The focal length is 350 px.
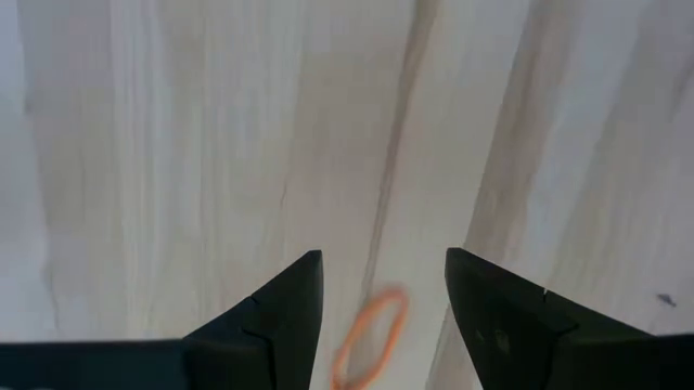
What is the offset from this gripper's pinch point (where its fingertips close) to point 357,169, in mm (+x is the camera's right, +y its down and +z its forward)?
(-6, -34, 68)

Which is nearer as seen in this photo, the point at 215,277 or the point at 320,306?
the point at 320,306

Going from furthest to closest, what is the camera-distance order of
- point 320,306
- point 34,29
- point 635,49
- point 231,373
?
point 34,29 > point 635,49 > point 320,306 > point 231,373

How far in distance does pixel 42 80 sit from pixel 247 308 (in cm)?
19.4

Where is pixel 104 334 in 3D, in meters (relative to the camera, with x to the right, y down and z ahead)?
(-0.156, 0.086, 0.220)

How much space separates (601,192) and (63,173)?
0.925ft

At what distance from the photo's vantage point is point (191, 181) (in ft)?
0.612

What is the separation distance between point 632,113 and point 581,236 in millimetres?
62

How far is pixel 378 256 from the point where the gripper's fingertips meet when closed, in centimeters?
8.1

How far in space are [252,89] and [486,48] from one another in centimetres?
11.1

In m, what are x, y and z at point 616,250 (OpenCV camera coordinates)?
(0.136, 0.026, 0.177)

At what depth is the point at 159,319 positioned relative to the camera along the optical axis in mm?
213

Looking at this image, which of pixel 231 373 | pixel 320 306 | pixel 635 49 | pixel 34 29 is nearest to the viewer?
pixel 231 373

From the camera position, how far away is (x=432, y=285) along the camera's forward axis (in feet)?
0.628

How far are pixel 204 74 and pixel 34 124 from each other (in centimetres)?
10.0

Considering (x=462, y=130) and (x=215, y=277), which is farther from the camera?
(x=215, y=277)

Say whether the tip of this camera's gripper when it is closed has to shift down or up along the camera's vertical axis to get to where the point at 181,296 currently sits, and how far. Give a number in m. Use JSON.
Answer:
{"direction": "down", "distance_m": 0.039}

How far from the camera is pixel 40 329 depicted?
0.224m

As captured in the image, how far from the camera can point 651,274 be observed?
0.179 meters

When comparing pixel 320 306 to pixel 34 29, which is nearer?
pixel 320 306

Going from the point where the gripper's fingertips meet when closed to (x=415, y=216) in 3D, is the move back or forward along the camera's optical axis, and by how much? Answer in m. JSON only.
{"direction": "forward", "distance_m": 0.072}

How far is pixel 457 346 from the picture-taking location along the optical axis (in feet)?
0.660

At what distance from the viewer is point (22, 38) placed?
0.173 meters

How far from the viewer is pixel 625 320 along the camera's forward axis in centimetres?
18.8

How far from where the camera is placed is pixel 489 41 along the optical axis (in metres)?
0.156

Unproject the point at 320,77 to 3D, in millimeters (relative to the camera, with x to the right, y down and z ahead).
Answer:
(-14, -58, 166)

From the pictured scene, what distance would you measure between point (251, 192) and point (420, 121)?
94mm
